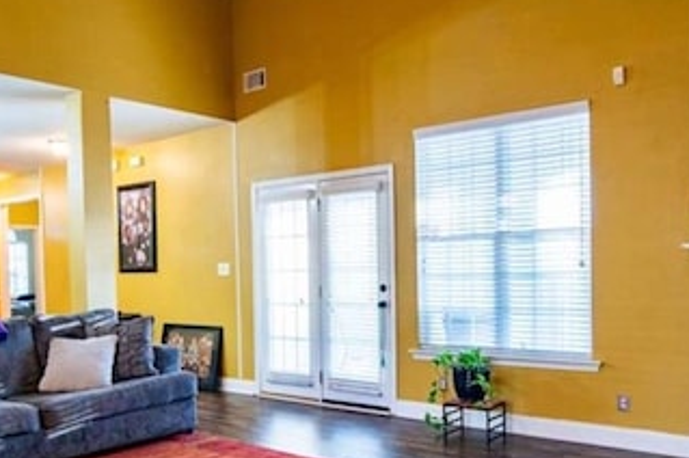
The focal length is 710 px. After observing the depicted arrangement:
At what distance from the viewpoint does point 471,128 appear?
5371 mm

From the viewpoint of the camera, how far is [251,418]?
5.71 metres

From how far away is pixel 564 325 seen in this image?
4.94 meters

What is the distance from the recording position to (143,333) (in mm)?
5249

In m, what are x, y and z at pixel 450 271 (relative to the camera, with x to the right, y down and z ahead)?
(0.82, 0.34, 5.49)

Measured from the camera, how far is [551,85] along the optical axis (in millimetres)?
5032

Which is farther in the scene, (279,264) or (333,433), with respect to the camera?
(279,264)

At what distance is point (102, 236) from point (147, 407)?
171cm

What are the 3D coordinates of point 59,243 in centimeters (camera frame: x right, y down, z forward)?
(-366, 19, 893)

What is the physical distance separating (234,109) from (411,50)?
6.81ft

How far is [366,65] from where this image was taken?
605cm

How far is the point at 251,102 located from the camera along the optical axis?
6.91 meters

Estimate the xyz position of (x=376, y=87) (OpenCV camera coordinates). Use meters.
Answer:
(0.26, -1.15, 5.96)

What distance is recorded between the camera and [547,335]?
197 inches

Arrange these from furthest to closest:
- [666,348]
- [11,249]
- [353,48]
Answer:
[11,249]
[353,48]
[666,348]

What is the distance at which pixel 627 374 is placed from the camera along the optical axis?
4.66 metres

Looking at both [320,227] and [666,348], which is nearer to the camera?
[666,348]

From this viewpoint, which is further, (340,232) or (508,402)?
(340,232)

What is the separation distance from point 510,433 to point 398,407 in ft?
3.30

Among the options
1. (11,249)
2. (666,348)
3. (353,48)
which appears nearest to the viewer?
(666,348)

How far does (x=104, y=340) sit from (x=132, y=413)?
0.58m

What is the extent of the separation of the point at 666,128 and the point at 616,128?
0.99 ft

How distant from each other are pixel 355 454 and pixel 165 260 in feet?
12.7
